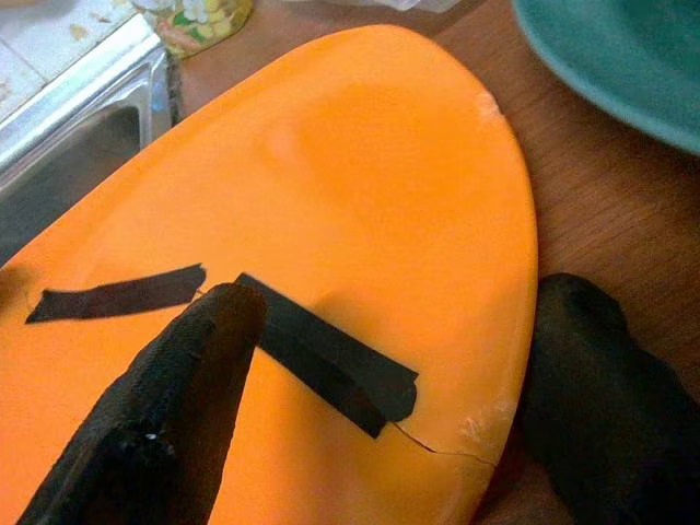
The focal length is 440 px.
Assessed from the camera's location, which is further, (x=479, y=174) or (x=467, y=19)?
(x=467, y=19)

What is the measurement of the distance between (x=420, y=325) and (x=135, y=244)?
0.490ft

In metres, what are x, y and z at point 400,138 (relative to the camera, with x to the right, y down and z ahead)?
(0.017, -0.039, 0.143)

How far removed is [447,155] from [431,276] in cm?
3.9

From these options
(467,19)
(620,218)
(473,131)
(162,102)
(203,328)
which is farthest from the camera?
(162,102)

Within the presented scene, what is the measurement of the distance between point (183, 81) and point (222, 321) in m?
0.319

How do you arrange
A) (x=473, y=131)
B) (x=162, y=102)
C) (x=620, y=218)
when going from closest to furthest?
1. (x=620, y=218)
2. (x=473, y=131)
3. (x=162, y=102)

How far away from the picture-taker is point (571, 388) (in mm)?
74

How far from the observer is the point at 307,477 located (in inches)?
3.87

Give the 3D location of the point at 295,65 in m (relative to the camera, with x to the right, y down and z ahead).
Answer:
(-0.026, -0.093, 0.211)

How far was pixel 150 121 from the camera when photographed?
31.2 centimetres

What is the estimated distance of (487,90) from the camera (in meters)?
0.133

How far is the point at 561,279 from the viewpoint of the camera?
8.7 centimetres

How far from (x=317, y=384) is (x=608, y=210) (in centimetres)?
8.3

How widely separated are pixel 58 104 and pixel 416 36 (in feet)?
1.435

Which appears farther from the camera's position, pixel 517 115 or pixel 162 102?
pixel 162 102

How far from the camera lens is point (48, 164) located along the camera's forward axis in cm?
42.1

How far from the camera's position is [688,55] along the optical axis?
104mm

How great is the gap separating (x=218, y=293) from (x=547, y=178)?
89mm

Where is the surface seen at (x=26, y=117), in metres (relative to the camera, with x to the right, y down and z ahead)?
(-0.341, -0.148, 0.463)

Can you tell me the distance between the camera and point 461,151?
0.409 ft

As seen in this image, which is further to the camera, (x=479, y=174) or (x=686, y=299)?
(x=479, y=174)

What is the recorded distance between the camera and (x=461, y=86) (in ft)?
0.456
